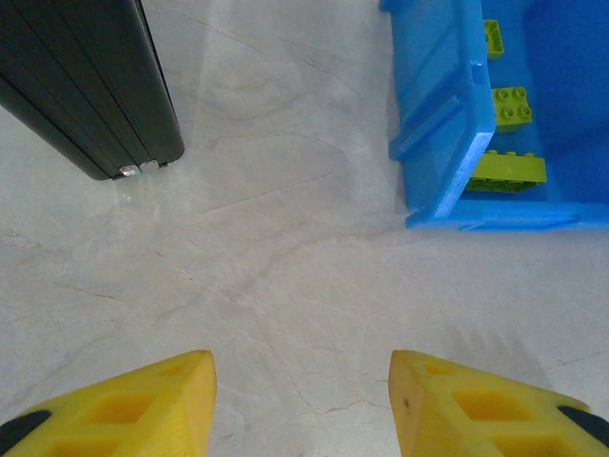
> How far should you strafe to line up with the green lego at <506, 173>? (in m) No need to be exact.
0.15 m right, approximately.
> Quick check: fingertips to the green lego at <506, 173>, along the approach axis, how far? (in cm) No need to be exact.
Estimated 19 cm.
